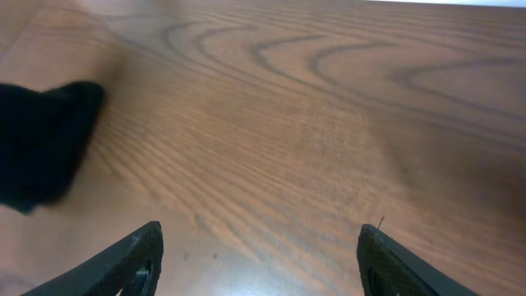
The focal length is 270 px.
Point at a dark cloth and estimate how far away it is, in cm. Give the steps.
Position in the image: (48, 118)
Edges: (52, 90), (52, 201)
Size in pixels = 201 - 90 = 111 px
True size: about 19.0 cm
Distance = focal length * true size / size in pixels = 270 * 19.0 / 111 = 46.2 cm
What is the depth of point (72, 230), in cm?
38.4
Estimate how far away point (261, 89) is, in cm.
35.5
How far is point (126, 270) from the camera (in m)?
0.071
